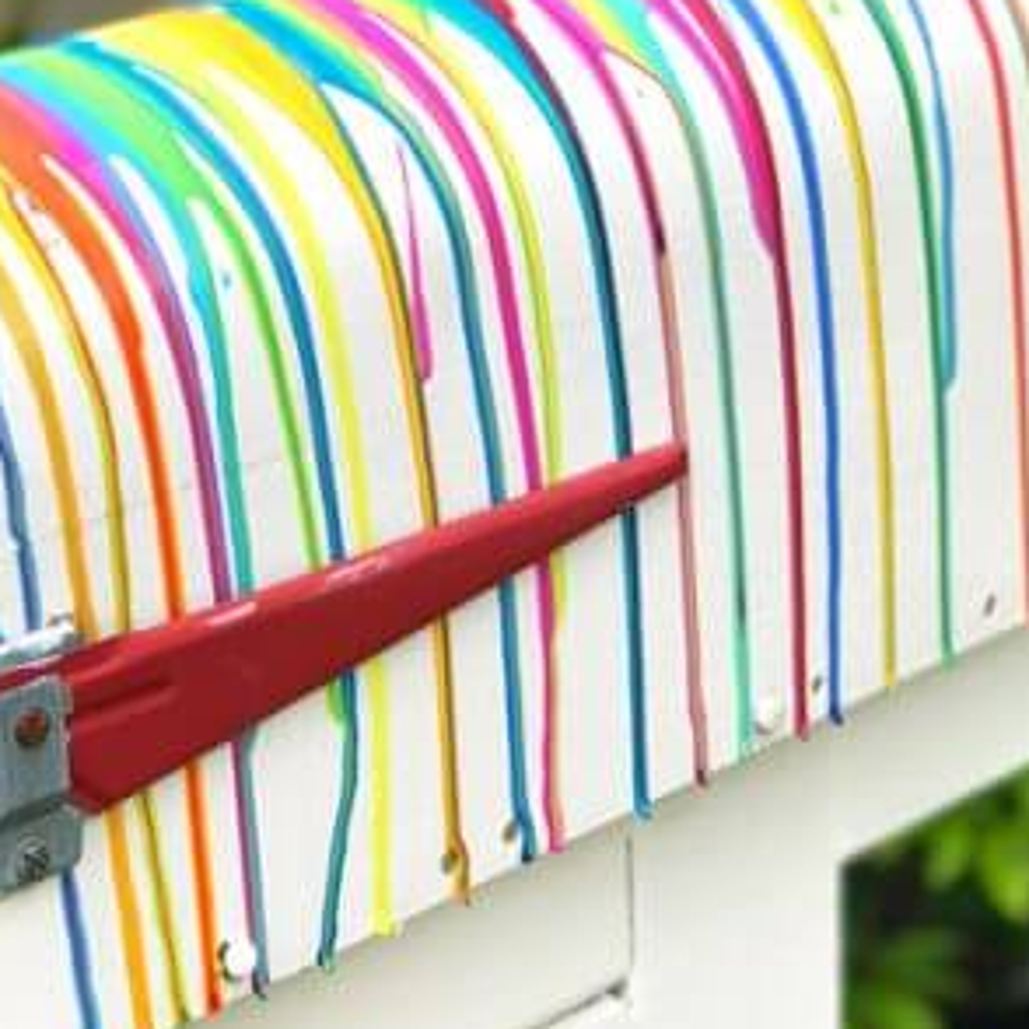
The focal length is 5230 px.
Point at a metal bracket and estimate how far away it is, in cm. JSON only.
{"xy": [1, 764], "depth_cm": 120.4}
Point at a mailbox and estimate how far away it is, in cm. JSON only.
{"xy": [351, 617], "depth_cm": 126.7}
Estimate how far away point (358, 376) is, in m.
1.263
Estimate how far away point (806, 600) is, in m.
1.399
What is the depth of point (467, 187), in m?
1.283
